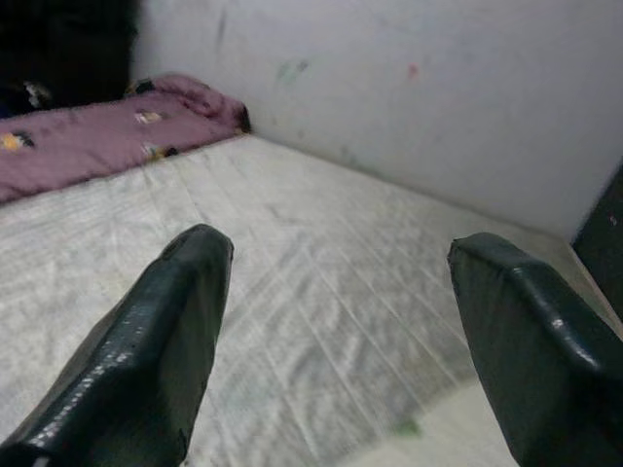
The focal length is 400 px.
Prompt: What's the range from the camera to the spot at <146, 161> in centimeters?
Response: 112.1

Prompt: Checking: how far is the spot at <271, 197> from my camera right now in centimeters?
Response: 112.4

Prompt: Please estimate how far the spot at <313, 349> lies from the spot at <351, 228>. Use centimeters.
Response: 48.0

